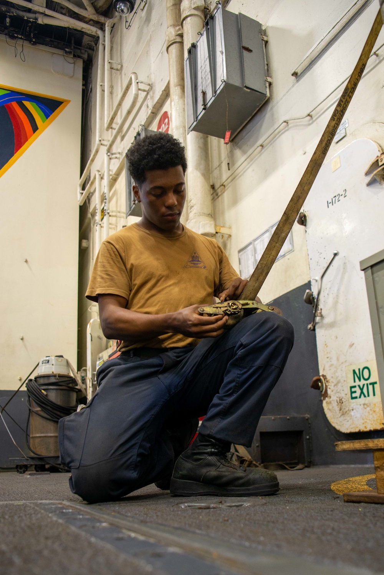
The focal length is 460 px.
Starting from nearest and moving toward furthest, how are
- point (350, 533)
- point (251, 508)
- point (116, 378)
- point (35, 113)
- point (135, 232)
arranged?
point (350, 533) < point (251, 508) < point (116, 378) < point (135, 232) < point (35, 113)

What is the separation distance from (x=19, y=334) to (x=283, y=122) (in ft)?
12.8

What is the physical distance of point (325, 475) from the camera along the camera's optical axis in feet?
5.87

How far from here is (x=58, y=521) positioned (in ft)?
2.36

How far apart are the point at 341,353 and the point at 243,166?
1601mm

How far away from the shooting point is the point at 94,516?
0.79 meters

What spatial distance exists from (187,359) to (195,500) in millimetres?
395

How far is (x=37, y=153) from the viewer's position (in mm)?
6070

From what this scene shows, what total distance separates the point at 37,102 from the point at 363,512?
6.63 m

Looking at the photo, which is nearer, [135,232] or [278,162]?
[135,232]

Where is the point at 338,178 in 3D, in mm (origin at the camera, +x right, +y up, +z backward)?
(712, 528, -2213)

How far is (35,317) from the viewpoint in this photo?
546 cm

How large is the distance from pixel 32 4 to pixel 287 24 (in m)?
4.18

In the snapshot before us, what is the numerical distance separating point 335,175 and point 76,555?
212 centimetres

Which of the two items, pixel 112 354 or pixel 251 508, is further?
pixel 112 354

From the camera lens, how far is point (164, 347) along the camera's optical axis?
4.58 feet

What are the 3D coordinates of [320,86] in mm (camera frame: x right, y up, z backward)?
(708, 1111, -2518)

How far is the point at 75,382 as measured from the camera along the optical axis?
4129 mm

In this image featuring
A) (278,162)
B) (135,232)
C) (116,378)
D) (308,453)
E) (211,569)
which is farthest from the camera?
(278,162)

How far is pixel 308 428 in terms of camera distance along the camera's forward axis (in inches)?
93.2

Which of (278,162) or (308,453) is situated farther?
(278,162)

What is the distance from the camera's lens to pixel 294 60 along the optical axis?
2740 millimetres

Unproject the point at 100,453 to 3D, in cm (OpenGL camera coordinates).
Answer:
(-24, -44, -121)
